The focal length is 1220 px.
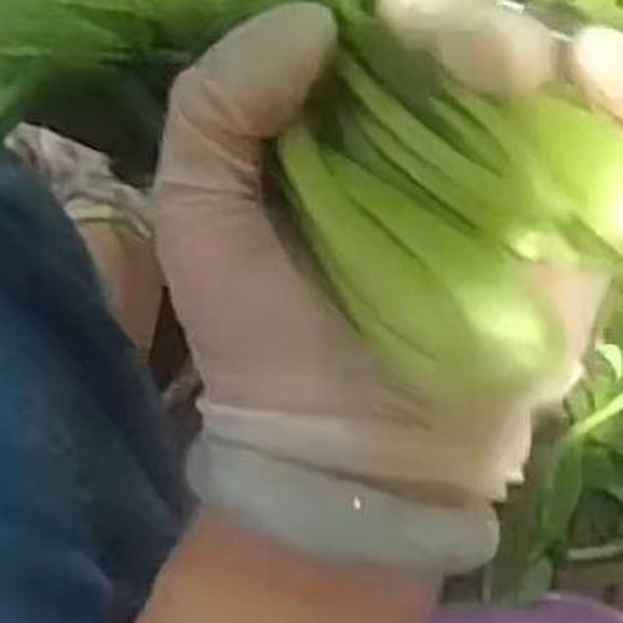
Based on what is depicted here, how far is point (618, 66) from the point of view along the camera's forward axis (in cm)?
24.2

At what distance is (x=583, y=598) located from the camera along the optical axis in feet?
2.293

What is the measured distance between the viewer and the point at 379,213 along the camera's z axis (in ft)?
0.784

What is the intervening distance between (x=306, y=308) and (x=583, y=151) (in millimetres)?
63

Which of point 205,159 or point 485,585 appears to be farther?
point 485,585

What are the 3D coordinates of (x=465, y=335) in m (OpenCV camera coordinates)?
(0.028, 0.004, 0.224)

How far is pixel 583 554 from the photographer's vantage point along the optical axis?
26.87 inches

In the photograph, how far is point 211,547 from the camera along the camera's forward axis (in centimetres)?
25.0

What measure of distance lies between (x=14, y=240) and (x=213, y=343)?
0.242ft

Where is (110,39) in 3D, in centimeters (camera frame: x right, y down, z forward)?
(-4.5, -6.1, 27.8)

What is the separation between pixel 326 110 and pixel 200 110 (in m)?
0.027

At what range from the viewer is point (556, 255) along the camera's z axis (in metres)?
0.243

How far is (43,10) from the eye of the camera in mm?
275

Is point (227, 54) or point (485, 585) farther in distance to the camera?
point (485, 585)

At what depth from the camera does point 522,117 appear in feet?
0.787

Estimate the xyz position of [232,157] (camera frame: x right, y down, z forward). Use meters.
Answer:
(-0.016, -0.032, 0.255)

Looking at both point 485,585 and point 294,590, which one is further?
point 485,585

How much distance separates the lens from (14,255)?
0.300 meters

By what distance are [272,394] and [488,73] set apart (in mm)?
78

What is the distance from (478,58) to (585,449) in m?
0.492

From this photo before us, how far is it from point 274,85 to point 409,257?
5.0 cm
